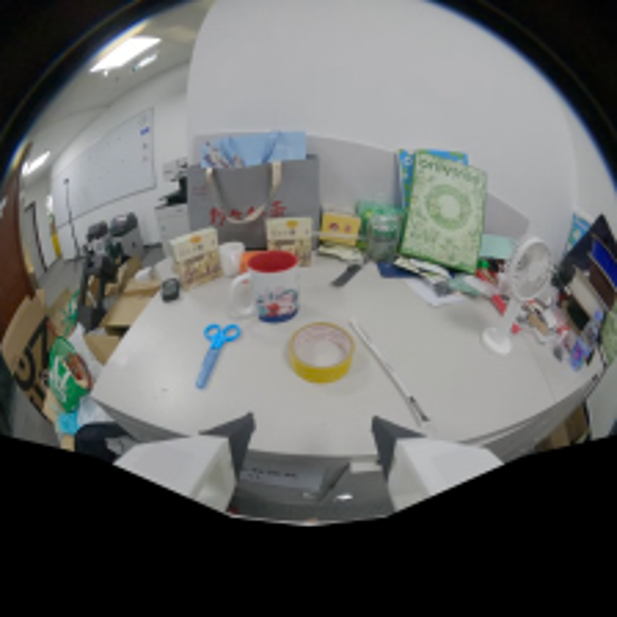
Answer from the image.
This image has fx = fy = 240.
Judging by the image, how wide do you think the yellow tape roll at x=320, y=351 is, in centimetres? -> 8.5 centimetres
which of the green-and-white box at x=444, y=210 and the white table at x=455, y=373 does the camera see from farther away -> the green-and-white box
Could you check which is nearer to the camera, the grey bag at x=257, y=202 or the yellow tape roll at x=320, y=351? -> the yellow tape roll
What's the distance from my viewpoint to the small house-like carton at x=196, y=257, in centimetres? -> 45.1 centimetres
